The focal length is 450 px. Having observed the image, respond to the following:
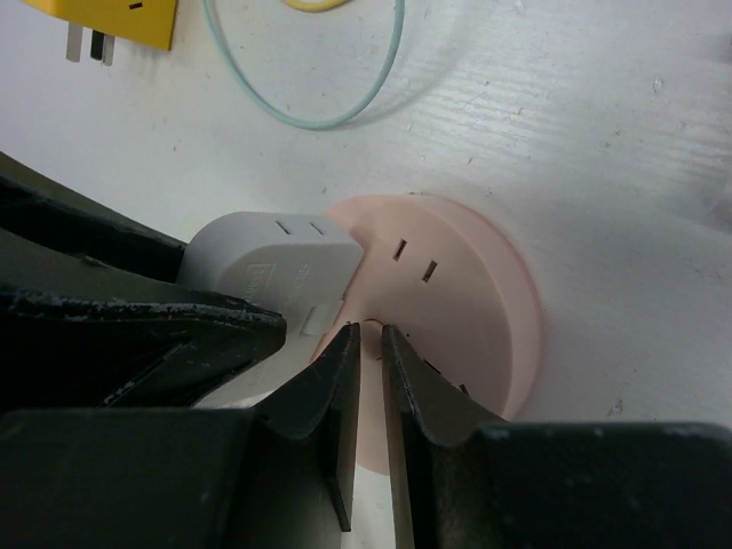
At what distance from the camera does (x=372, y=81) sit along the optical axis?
0.179m

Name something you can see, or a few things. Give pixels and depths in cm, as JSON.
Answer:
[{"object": "yellow plug", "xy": [120, 23], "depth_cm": 22.7}]

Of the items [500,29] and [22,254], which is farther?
[500,29]

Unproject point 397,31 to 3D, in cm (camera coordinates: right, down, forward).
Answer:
(0.8, -8.5, 15.1)

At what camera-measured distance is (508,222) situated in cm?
15.5

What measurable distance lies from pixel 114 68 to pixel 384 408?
0.936 feet

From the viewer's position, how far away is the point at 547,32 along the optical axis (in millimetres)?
140

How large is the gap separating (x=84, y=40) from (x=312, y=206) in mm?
233

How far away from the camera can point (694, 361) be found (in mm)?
128

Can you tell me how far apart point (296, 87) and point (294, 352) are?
122 mm

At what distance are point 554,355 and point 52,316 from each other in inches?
5.48

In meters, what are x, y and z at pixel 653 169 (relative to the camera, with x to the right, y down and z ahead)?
(0.080, -0.032, 0.128)

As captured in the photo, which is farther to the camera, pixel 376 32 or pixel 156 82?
pixel 156 82

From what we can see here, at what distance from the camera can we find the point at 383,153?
0.180 metres

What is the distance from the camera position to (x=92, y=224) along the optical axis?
3.96 inches

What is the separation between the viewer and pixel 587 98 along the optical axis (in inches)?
5.34

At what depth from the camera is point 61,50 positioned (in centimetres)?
32.8

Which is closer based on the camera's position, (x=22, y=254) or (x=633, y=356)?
(x=22, y=254)
